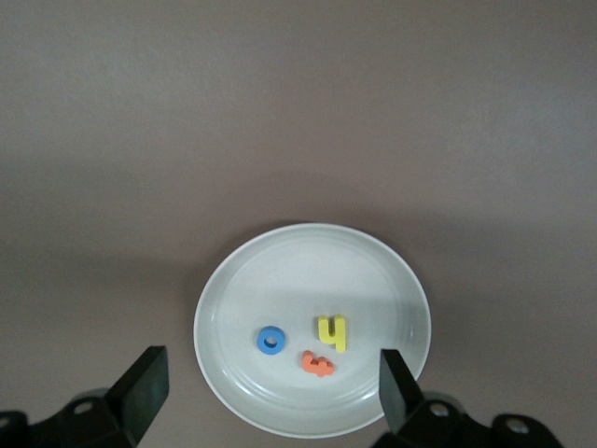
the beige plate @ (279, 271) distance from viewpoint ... 31 cm
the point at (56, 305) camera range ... 32 cm
